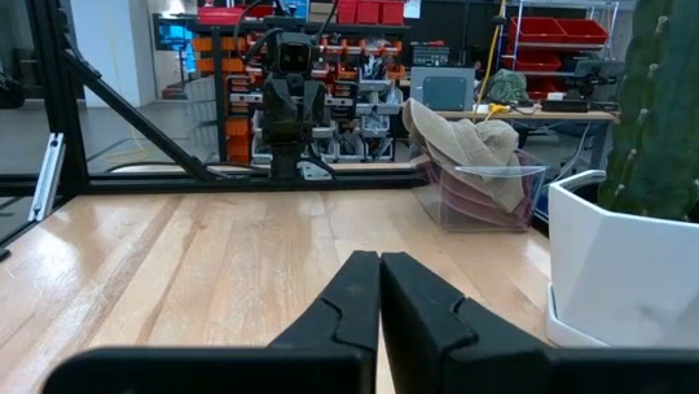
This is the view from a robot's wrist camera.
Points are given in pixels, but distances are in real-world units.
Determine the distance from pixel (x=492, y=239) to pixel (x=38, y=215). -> 64.1 cm.
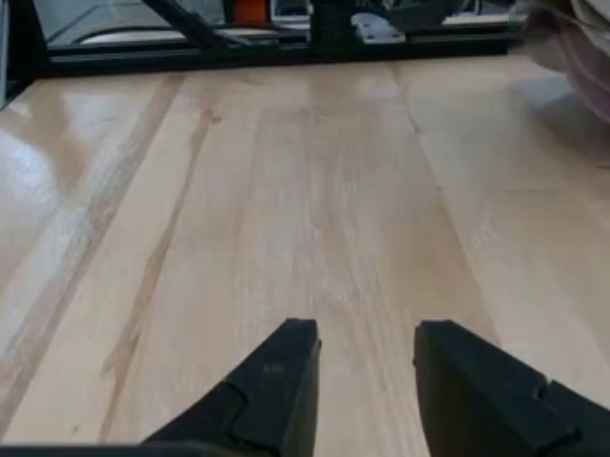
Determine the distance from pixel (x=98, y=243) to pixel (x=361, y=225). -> 17.1 cm.
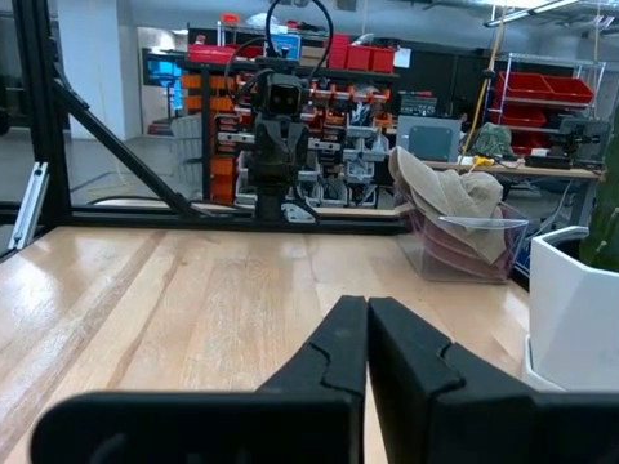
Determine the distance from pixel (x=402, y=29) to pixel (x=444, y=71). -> 66.9 cm.
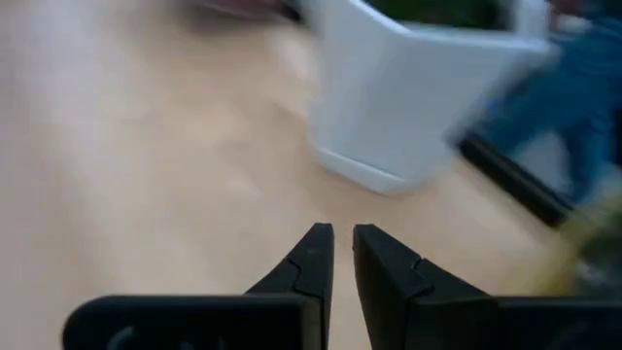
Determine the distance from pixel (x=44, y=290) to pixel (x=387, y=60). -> 22.1 cm.
